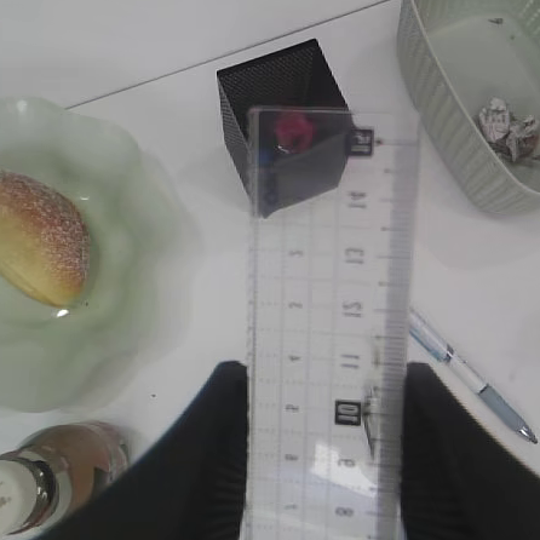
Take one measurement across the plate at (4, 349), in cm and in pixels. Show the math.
True size ≈ 21.1 cm
Edge pixels: (52, 103), (52, 408)
Size in pixels = 408 − 103 = 305 px
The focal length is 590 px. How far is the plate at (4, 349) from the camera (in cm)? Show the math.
Depth = focal length × true size / size in pixels = 590 × 21.1 / 305 = 40.8 cm
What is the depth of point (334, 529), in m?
0.112
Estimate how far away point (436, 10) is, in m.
0.510
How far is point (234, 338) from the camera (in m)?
0.452
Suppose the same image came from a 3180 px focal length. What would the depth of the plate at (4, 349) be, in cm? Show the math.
Depth = focal length × true size / size in pixels = 3180 × 21.1 / 305 = 220.0 cm
